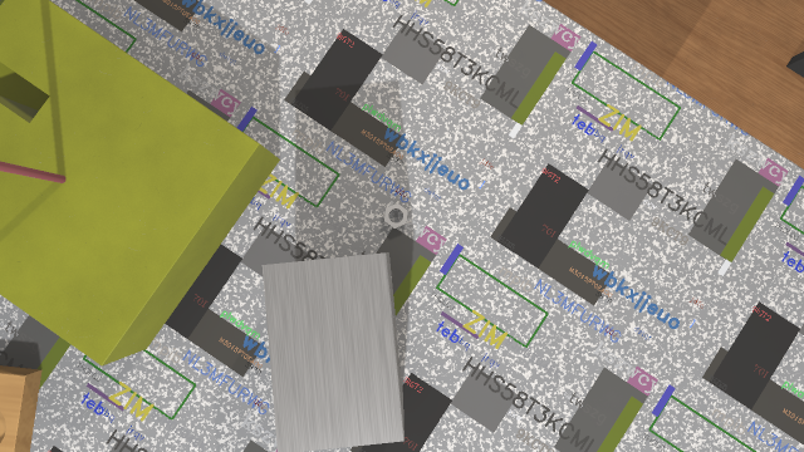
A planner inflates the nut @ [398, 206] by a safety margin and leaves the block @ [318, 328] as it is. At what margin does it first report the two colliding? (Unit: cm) Approx. 2 cm.
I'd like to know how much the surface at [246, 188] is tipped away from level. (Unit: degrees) Approx. 90 degrees.
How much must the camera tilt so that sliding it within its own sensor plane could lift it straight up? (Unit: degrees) Approx. 87 degrees.
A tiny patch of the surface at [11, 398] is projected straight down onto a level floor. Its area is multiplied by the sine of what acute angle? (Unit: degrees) Approx. 90 degrees.
